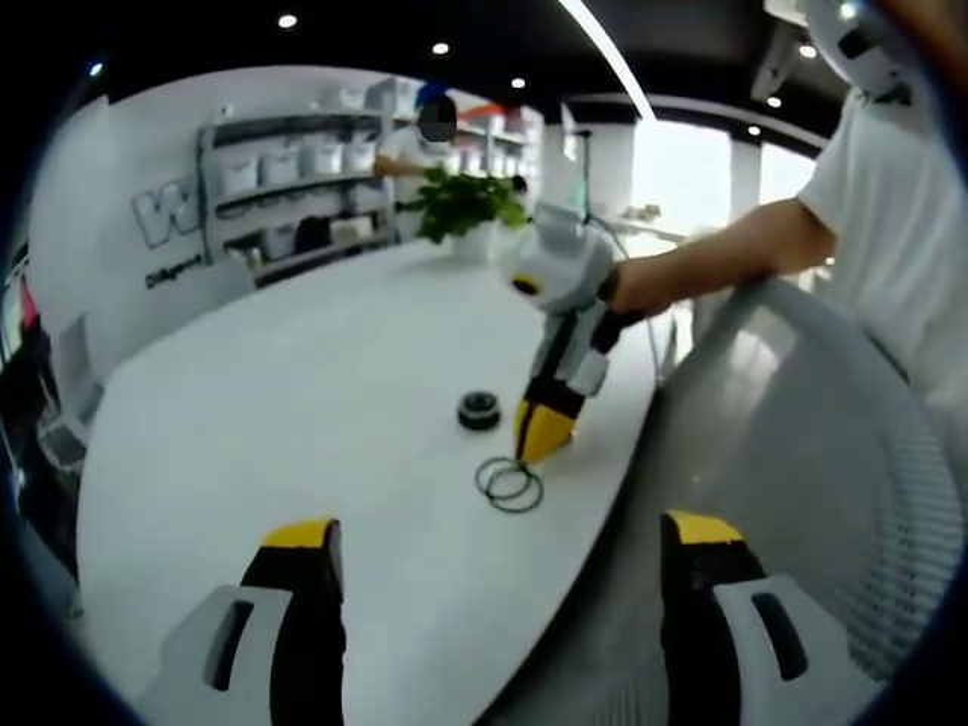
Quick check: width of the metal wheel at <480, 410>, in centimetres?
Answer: 4.0 cm.
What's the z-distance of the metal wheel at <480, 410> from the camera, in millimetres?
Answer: 300 mm.
